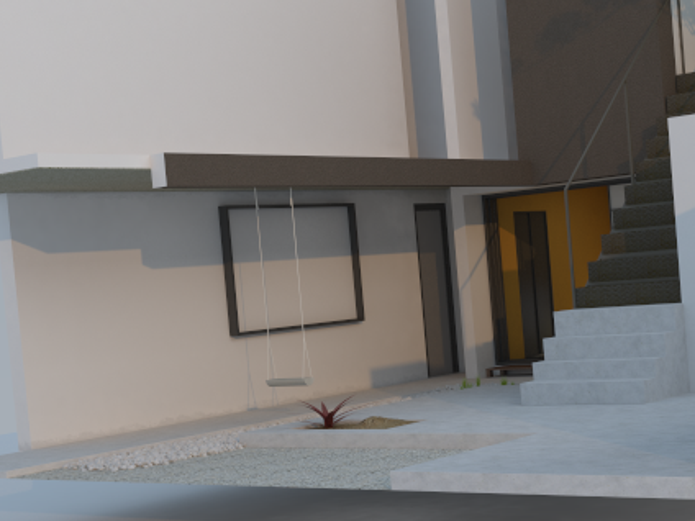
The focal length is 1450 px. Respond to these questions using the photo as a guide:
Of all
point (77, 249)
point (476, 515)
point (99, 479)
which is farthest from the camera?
point (77, 249)

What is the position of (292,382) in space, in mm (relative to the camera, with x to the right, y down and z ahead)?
(-476, 1069, 12673)

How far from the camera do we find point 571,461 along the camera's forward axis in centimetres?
824

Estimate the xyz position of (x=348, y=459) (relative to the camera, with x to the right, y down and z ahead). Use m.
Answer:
(0.01, 1.41, 10.18)

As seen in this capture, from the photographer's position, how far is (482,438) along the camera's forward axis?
10082mm

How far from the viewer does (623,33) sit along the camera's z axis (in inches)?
564

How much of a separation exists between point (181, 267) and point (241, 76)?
2151 millimetres

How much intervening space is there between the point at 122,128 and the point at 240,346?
246 cm

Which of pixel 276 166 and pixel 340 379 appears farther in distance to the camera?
pixel 340 379

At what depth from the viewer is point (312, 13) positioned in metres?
15.6

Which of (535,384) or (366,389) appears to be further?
(366,389)

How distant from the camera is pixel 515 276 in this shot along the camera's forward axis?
54.9 ft

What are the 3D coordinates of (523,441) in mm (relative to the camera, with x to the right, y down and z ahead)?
(1153, 1185, 9378)

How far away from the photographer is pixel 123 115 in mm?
13533

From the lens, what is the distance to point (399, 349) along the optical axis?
642 inches

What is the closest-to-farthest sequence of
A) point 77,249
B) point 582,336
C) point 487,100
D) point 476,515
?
point 476,515 → point 582,336 → point 77,249 → point 487,100

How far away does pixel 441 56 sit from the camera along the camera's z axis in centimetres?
1617

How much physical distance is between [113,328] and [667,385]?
503 centimetres

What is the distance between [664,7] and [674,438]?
21.5ft

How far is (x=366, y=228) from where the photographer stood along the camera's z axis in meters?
16.0

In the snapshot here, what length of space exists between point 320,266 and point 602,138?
10.7 ft

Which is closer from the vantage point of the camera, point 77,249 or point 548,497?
point 548,497

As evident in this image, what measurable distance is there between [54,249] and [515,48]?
17.5 feet
